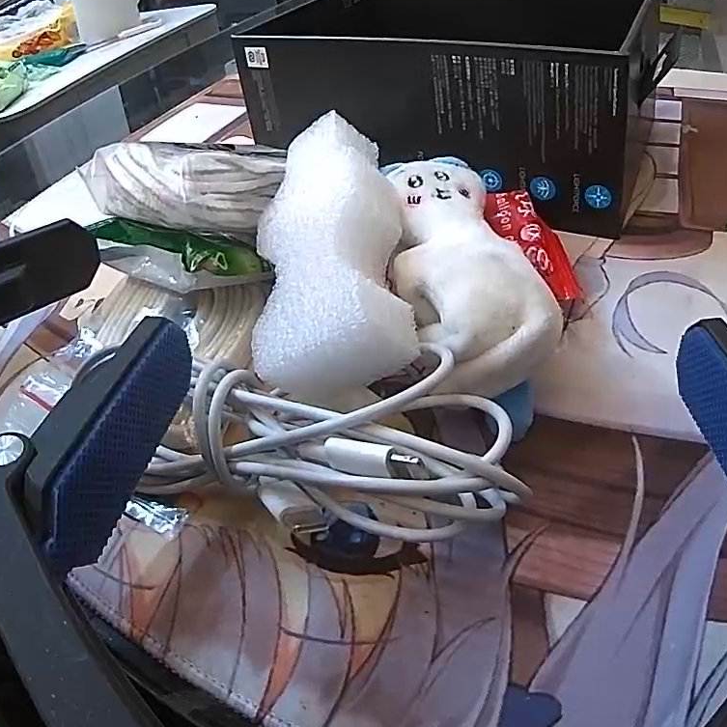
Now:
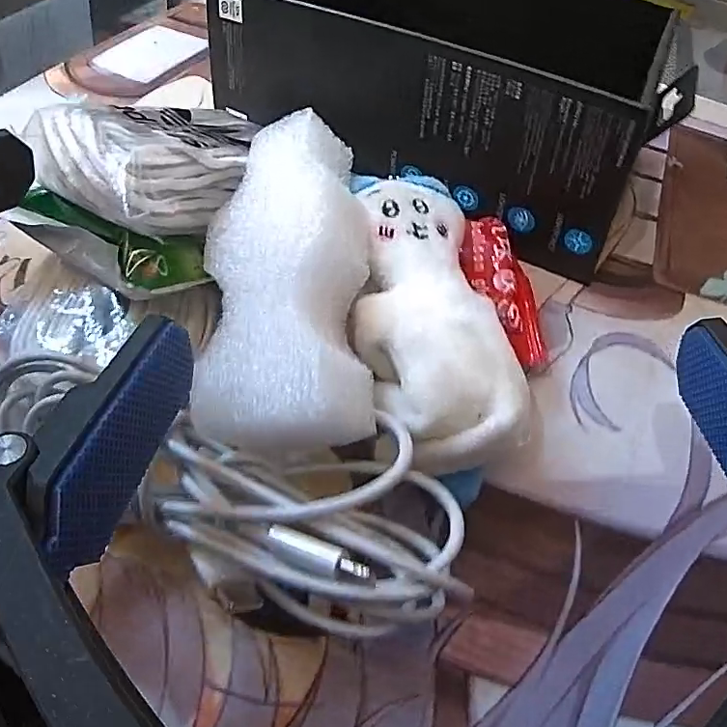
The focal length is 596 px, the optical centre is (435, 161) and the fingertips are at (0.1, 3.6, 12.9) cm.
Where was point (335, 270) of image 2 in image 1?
[370, 226]
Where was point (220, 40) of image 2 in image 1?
[252, 87]
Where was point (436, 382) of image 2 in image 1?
[470, 306]
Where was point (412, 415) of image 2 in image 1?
[452, 336]
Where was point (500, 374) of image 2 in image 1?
[528, 288]
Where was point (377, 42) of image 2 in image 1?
[388, 58]
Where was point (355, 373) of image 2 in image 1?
[395, 303]
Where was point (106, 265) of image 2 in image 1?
[172, 273]
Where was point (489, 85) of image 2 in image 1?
[487, 69]
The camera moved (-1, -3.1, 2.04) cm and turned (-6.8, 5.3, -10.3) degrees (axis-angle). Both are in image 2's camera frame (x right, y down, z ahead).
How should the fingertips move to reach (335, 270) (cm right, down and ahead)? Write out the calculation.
In image 1: (370, 226)
Lens distortion: small
Corrected for the turn = (370, 226) rotated by (6.8, -5.3, 10.3) degrees = (310, 138)
Parallax in y = 138 - 270 = -132 px
Pixels from centre = 138 - 161 = -23 px
Depth = (focal length * move down - pixels from centre * move ahead) / parallax = (596 * (-3.1) - (-23) * 2.04) / (-132) = (-1847.6 - (-46.92)) / (-132) = -1800.68 / (-132) = 13.6 cm
Right of the camera = (x - centre x) * depth / focal length = (335 - 435) * 13.6 / 596 = -2.3 cm
Down from the camera = (y - centre y) * depth / focal length = (270 - 161) * 13.6 / 596 = 2.5 cm
Offset = (right, down, depth) - fingertips = (-2.3, 2.5, 13.6) - (0.1, 3.6, 12.9) = (-2.4, -1.1, 0.7) cm
Is that point where the fingertips would close? maybe
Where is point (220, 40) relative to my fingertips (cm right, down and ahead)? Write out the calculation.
In image 1: (252, 87)
Lens distortion: significant, but it mostly cancels in the depth
Corrected for the turn = (252, 87) rotated by (6.8, -5.3, 10.3) degrees = (208, -29)
Parallax in y = -29 - 40 = -69 px
Pixels from centre = -29 - 161 = -190 px
Depth = (focal length * move down - pixels from centre * move ahead) / parallax = (596 * (-3.1) - (-190) * 2.04) / (-69) = (-1847.6 - (-387.6)) / (-69) = -1460 / (-69) = 21.2 cm
Right of the camera ≈ -8.2 cm
Down from the camera ≈ -4.6 cm
Offset = (right, down, depth) - fingertips = (-8.2, -4.6, 21.2) - (0.1, 3.6, 12.9) = (-8.3, -8.2, 8.3) cm
Is that point where the fingertips would close? no
